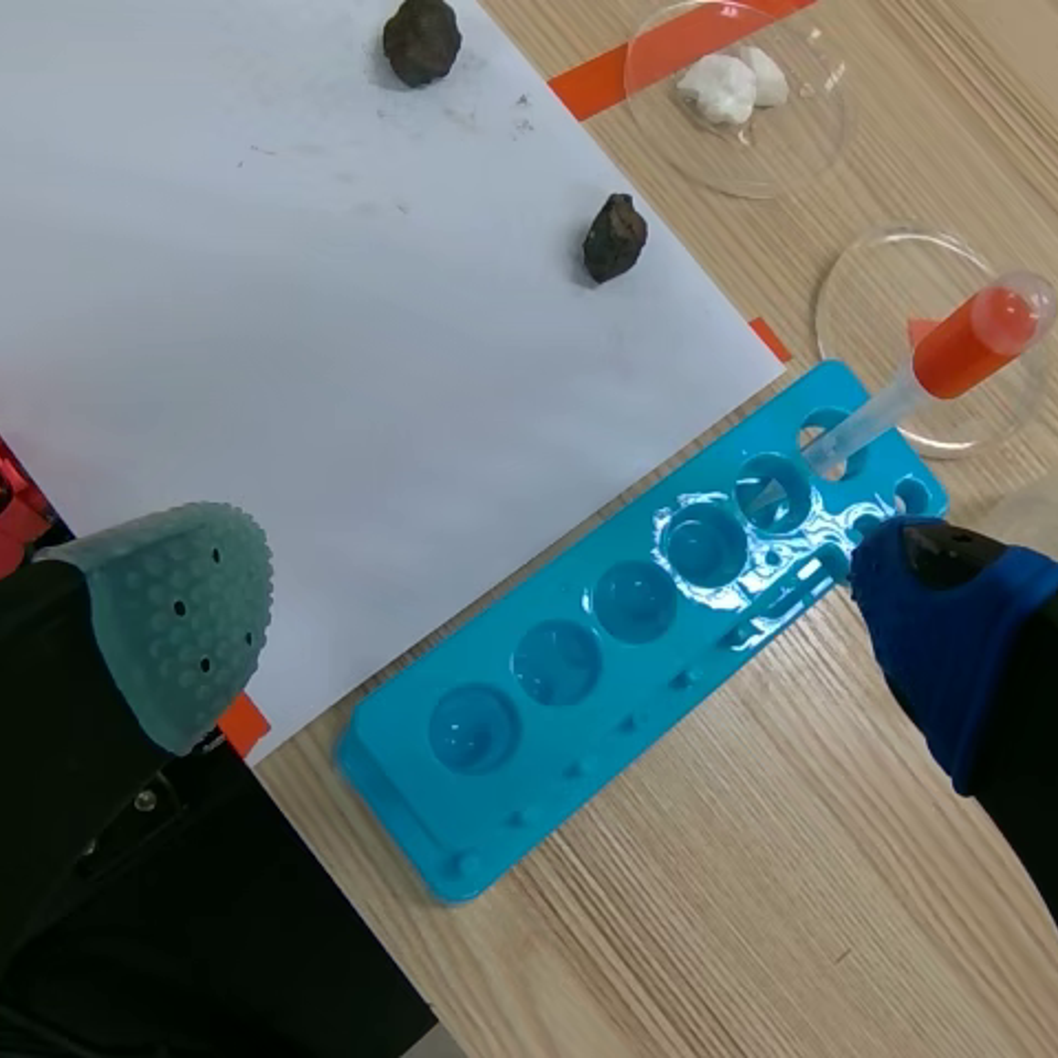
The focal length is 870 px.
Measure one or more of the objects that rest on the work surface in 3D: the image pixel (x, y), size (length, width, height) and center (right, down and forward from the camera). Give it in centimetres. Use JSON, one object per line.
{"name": "blue test tube rack", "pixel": [470, 754], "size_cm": [15.6, 5.2, 7.6], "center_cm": [2.6, 2.7, 23.2]}

